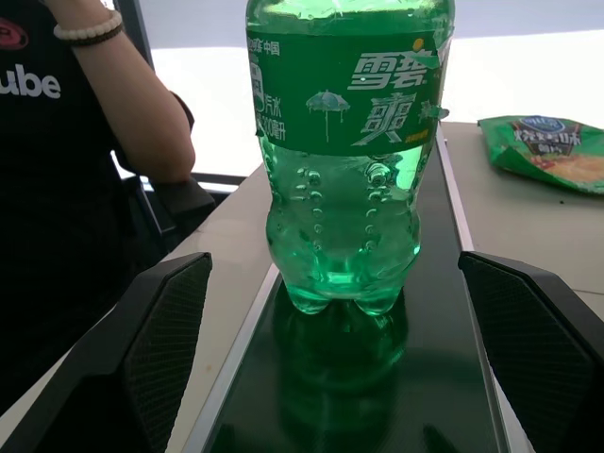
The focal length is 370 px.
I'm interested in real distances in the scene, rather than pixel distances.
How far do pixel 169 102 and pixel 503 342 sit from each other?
53.1 centimetres

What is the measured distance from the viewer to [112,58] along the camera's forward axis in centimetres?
44.2

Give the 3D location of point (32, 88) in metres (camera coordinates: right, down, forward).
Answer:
(-0.313, -0.164, 0.428)

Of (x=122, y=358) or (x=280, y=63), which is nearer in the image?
(x=122, y=358)

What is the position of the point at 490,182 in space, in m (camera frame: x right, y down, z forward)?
(0.198, -0.049, 0.390)

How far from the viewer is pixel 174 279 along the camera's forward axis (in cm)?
7.8

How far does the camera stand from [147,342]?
2.53 inches

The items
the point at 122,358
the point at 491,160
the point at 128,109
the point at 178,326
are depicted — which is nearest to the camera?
the point at 122,358

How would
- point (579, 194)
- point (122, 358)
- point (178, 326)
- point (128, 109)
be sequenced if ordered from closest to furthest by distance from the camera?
point (122, 358) → point (178, 326) → point (579, 194) → point (128, 109)

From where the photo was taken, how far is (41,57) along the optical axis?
0.426m

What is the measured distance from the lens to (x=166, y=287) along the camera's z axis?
7.5 cm

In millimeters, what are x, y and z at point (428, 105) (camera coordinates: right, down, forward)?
(36, -35, 104)

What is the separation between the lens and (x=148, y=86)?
48.0cm

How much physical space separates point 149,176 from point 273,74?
1.794 ft

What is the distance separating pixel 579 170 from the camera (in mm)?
379

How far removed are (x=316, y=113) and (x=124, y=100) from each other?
45.6 centimetres

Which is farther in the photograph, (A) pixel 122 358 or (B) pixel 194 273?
(B) pixel 194 273

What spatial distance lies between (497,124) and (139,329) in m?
0.518

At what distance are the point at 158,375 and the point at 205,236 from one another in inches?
10.91

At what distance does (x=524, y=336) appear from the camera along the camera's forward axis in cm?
7.4

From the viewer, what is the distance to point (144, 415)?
62mm

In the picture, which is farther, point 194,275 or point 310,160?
point 310,160
